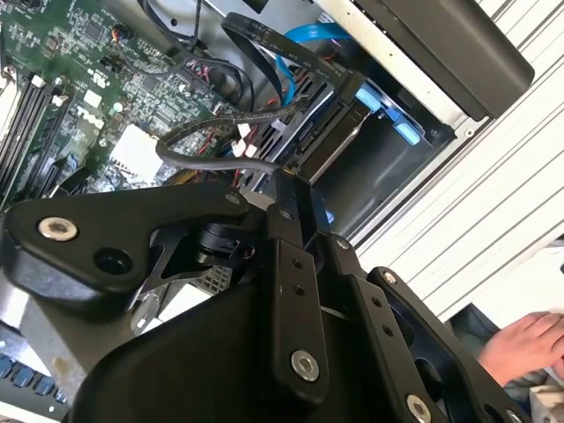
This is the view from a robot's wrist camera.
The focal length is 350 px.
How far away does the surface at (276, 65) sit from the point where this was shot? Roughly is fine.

Around 22 cm

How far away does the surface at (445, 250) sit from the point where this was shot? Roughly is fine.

Around 43 cm

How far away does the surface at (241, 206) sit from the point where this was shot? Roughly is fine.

Around 11 cm

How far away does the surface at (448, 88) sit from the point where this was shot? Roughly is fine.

Around 18 cm

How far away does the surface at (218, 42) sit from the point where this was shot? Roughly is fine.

Around 31 cm

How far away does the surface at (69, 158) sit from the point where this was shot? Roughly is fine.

Around 35 cm

